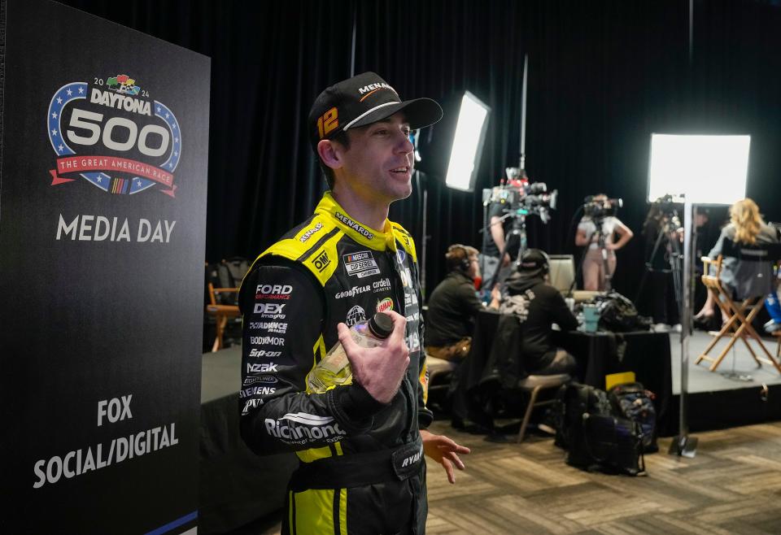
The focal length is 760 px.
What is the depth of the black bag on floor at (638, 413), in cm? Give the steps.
Opposite edges: (612, 388), (657, 450)
Actual size: about 43.6 cm
Size in the image = sqrt((657 - 612)^2 + (450 - 388)^2) = 77 px
Depth = focal length * actual size / size in the image = 760 * 43.6 / 77 = 430.3 cm
